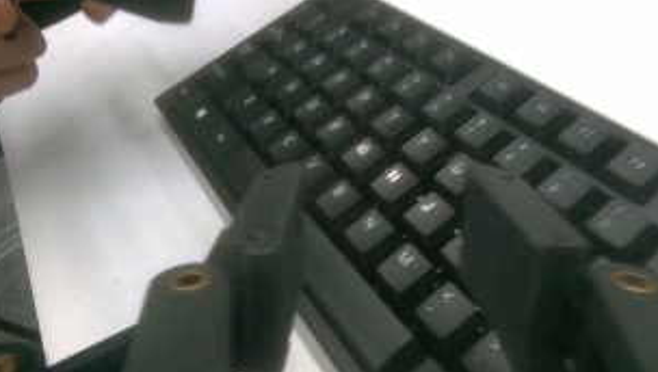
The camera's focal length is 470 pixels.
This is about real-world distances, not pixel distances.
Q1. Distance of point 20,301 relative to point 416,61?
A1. 1.134m.

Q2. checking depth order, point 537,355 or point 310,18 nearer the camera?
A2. Point 537,355.

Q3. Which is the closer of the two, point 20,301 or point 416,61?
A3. Point 416,61.

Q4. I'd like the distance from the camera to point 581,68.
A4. 0.209m.

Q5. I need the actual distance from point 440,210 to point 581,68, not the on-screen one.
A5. 0.111m.

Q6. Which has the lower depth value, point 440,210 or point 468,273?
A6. Point 468,273.

